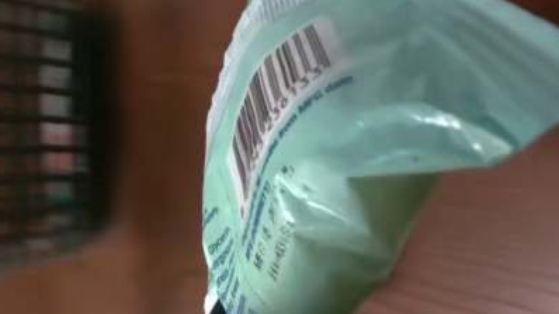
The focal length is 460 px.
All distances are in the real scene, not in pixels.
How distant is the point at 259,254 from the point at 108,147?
0.56 meters

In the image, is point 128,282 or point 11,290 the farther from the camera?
point 11,290

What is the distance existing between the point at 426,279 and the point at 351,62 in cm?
18.5

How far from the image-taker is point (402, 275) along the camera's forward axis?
9.34 inches

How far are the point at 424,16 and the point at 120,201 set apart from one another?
0.54 meters

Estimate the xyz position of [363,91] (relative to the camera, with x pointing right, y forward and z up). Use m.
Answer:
(0.012, 0.066, 0.009)

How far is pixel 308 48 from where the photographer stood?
7.1 centimetres

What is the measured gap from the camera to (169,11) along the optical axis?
1.439 ft

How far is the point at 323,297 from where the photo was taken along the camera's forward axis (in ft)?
0.21

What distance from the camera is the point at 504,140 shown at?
0.210 feet

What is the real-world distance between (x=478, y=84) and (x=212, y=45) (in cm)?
33.1

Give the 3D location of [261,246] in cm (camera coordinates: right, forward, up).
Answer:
(-0.3, 6.5, -1.3)

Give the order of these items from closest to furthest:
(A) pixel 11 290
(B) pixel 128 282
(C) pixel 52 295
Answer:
(B) pixel 128 282 → (C) pixel 52 295 → (A) pixel 11 290

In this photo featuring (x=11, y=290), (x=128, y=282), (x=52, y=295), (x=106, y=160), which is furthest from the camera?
(x=11, y=290)

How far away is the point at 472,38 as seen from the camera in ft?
0.23

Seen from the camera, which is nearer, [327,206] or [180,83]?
[327,206]

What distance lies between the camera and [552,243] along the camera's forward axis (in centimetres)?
18.1

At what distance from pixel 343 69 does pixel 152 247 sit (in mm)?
458

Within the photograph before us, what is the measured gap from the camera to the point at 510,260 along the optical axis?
0.636 ft

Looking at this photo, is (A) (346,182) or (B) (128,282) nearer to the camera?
(A) (346,182)

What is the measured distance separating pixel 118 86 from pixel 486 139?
54.4 cm

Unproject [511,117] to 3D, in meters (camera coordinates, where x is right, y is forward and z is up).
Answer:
(0.033, 0.065, 0.006)

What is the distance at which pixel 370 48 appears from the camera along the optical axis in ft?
0.23
